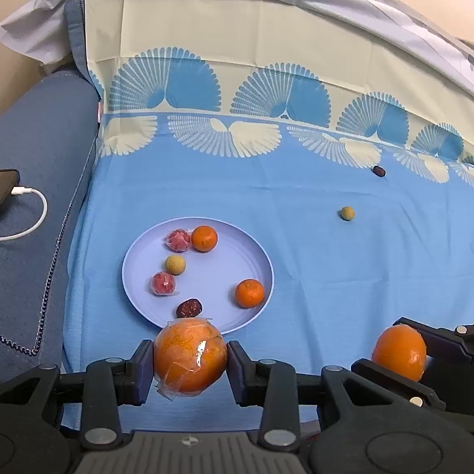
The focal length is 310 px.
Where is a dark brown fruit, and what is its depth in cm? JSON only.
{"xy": [191, 307], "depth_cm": 36.6}
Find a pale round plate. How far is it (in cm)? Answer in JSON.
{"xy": [211, 276], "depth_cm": 41.6}
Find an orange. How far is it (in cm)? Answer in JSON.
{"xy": [400, 350], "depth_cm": 13.3}
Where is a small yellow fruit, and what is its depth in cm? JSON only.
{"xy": [175, 265], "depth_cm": 40.7}
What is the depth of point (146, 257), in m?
0.425
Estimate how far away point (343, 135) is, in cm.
71.1
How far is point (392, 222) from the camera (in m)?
0.512
